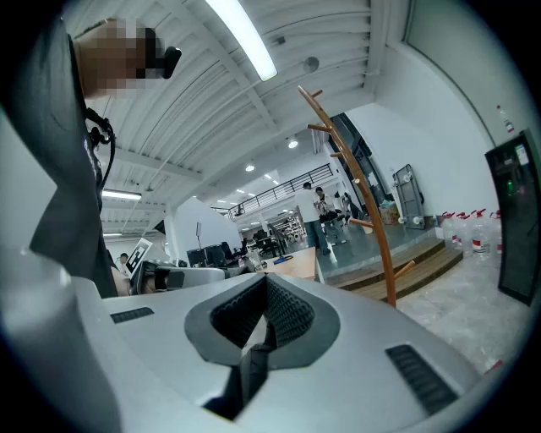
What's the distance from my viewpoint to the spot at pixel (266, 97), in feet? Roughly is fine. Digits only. 5
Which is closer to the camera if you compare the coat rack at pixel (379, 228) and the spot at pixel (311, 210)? coat rack at pixel (379, 228)
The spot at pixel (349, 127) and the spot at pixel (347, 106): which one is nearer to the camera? spot at pixel (347, 106)
